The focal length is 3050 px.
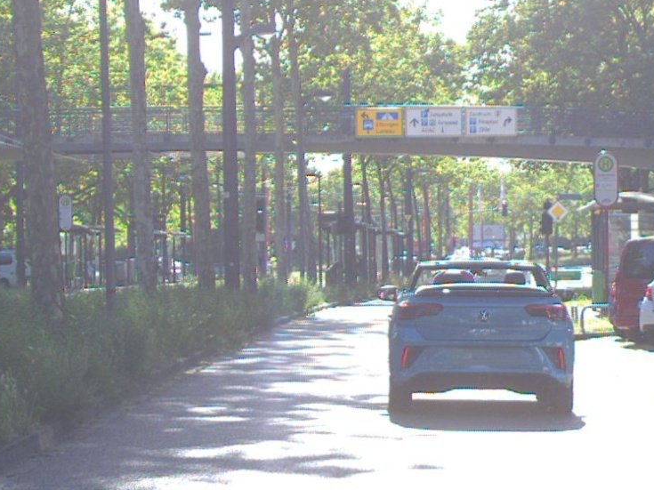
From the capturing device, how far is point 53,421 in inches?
898

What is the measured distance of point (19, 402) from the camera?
21384 millimetres

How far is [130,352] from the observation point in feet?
94.5

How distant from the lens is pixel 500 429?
1035 inches

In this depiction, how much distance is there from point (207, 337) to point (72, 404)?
1482cm

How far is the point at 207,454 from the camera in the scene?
22526 mm

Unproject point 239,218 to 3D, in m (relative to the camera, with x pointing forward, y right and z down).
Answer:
(58.66, -1.67, -0.51)

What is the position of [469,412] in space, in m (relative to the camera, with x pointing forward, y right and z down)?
(28.65, 1.34, 1.56)

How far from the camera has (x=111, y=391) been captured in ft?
82.0

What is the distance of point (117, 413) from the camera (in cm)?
2532

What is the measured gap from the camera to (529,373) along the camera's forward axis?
27.9 meters

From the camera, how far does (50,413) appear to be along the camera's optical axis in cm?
2346

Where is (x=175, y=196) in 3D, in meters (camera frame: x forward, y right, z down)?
(46.51, -2.30, -0.74)
